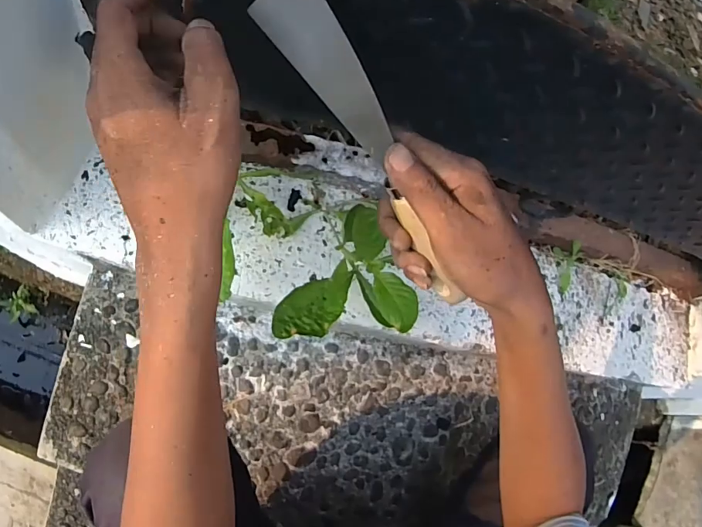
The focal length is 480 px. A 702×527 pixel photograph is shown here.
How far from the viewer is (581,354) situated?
590mm

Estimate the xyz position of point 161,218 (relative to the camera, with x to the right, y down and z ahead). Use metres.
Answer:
(-0.077, -0.018, 0.184)

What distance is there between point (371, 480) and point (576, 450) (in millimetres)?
330

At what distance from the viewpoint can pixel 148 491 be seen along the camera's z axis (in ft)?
0.728

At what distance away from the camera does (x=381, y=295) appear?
395 mm

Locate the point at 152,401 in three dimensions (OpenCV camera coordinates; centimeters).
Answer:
(-9.4, 6.9, 21.1)

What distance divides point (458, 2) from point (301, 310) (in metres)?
0.253

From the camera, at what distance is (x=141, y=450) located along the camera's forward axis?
0.728 ft

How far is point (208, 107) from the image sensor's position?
0.576ft

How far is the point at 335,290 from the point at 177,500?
0.213 metres

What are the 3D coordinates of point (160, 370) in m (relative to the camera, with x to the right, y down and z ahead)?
(-0.086, 0.051, 0.204)

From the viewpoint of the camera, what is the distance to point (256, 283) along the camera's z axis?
0.462 meters

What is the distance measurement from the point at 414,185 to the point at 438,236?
2.8cm

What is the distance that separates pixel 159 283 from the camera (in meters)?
0.193

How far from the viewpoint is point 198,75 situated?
174 mm

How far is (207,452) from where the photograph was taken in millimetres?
229
